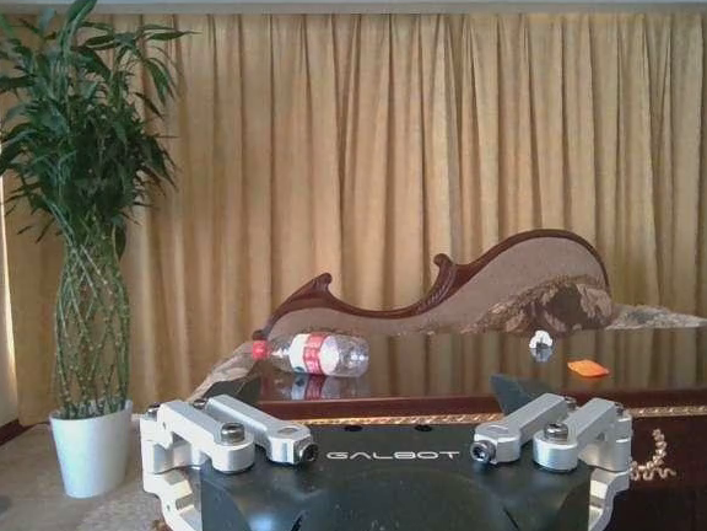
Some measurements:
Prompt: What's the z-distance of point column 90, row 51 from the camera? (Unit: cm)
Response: Point column 90, row 51 sits about 208.2 cm away.

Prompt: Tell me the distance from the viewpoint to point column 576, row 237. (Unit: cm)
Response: Its depth is about 230.5 cm.

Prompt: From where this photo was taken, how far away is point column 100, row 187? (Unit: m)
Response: The depth is 1.989 m.

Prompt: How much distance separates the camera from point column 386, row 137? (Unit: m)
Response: About 2.791 m.

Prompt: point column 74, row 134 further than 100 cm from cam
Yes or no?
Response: Yes

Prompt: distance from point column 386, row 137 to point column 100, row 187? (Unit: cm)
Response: roughly 153.0 cm

